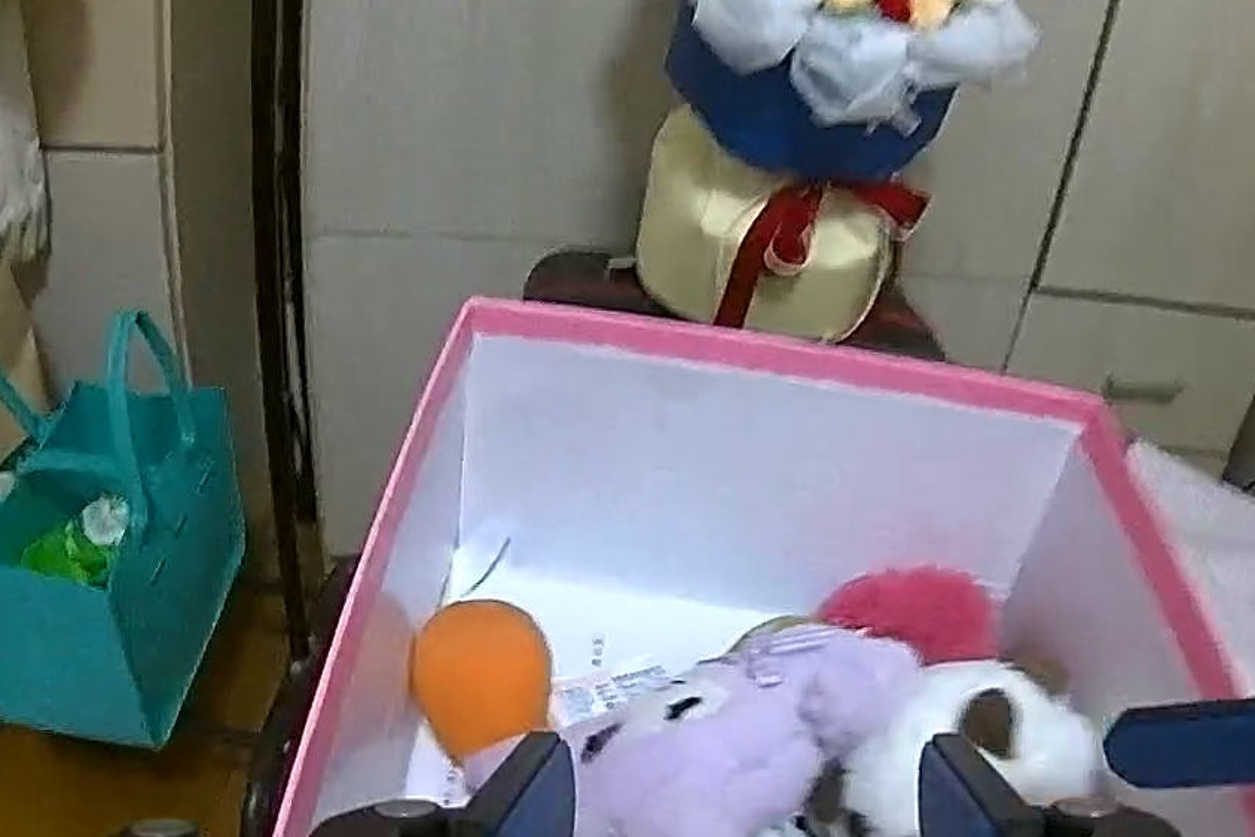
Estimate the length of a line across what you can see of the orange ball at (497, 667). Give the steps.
Physical size ≈ 4.2 cm
Endpoints: (423, 721), (543, 635)
Size in pixels = √((543 − 423)² + (721 − 635)²) = 148 px
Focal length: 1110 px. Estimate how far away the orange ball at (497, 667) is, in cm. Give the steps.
Depth = focal length × physical size / size in pixels = 1110 × 4.2 / 148 = 31.5 cm
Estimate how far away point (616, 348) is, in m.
0.33
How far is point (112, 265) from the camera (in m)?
1.02
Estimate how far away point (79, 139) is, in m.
0.93
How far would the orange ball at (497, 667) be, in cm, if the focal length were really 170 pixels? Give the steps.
Depth = focal length × physical size / size in pixels = 170 × 4.2 / 148 = 4.8 cm
